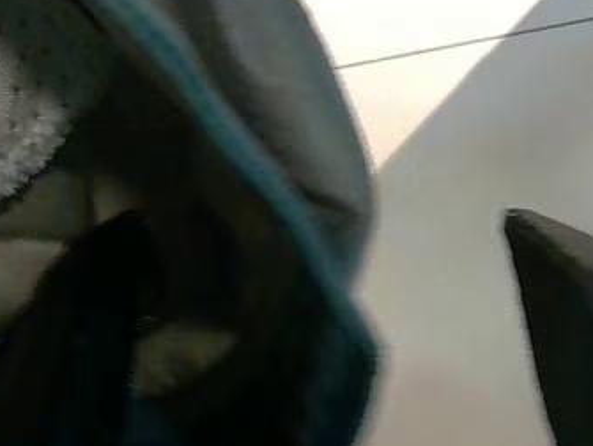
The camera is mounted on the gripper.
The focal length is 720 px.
Of the point at (66, 416) and the point at (443, 2), the one with the larger depth is the point at (443, 2).
By my estimate, the point at (71, 379) is 8.0 cm from the camera.
By my estimate, the point at (500, 22) is 93.2 cm from the camera.
